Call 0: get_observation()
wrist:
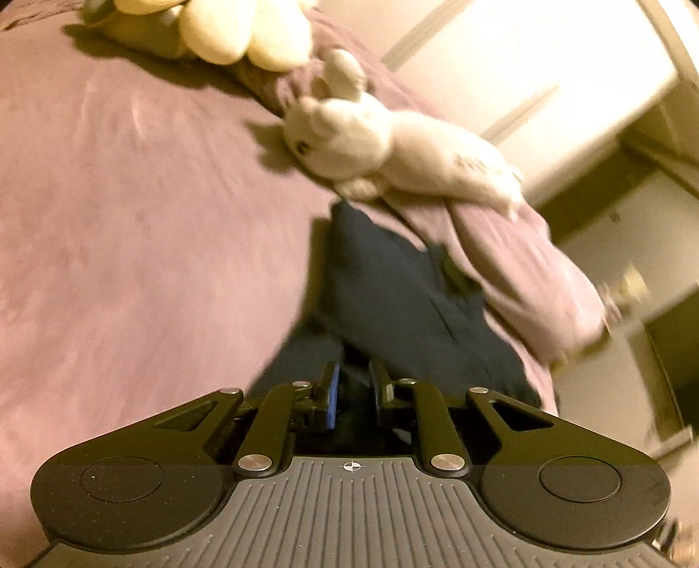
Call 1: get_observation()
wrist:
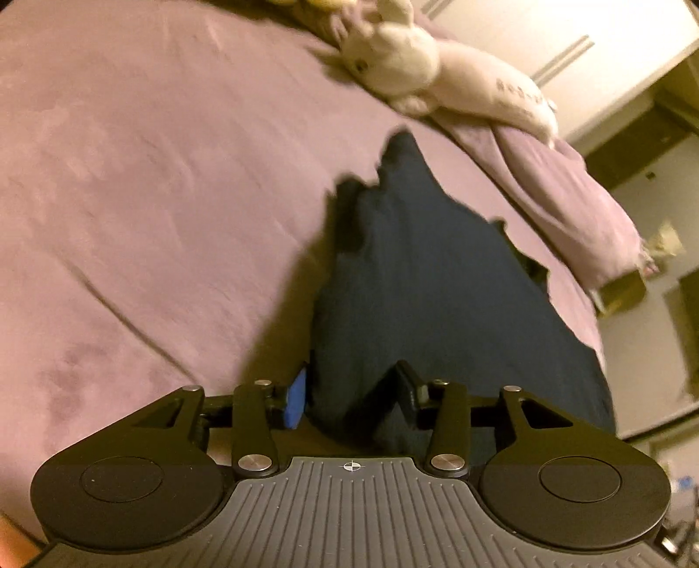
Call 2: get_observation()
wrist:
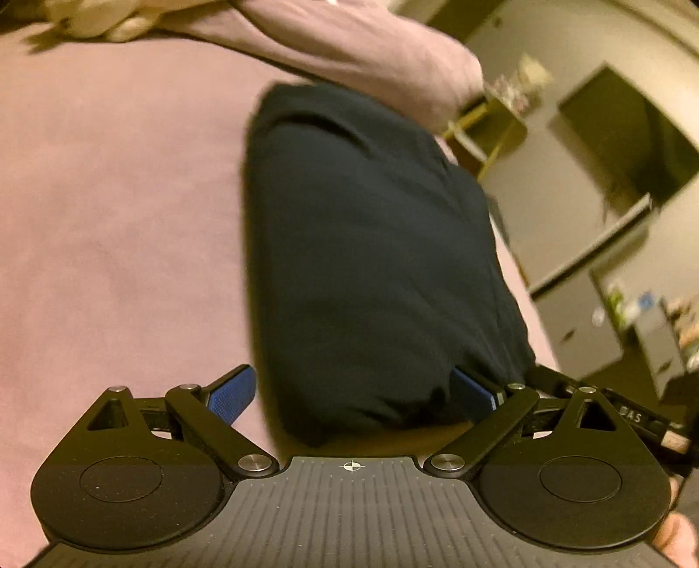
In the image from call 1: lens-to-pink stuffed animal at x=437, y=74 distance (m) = 0.510
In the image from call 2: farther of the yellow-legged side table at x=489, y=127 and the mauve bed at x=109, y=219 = yellow-legged side table
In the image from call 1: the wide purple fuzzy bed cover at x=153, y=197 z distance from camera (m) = 0.208
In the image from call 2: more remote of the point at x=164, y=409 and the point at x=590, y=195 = point at x=590, y=195
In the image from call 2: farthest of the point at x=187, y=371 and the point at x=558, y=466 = point at x=187, y=371
